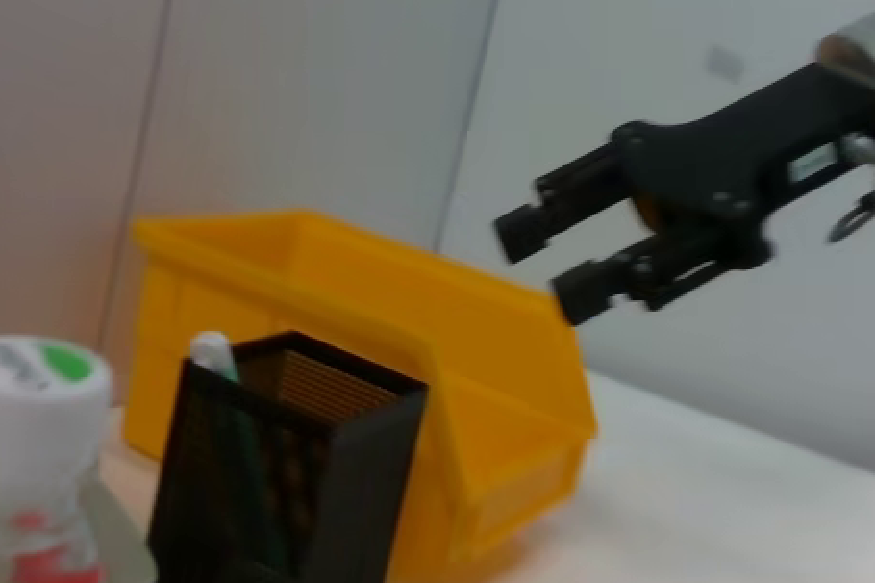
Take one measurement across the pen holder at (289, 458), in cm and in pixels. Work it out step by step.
True size ≈ 9.3 cm
Opposite edges: (164, 467), (396, 514)
Size in the image = sqrt((396 - 164)^2 + (514 - 467)^2) = 237 px
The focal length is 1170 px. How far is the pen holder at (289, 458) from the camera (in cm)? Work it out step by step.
Distance = focal length * true size / size in the image = 1170 * 9.3 / 237 = 45.9 cm
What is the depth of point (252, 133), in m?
0.698
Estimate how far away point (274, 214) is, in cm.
67.4
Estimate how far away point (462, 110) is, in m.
0.960
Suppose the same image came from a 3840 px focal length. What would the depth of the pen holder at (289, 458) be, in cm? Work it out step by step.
Distance = focal length * true size / size in the image = 3840 * 9.3 / 237 = 150.7 cm
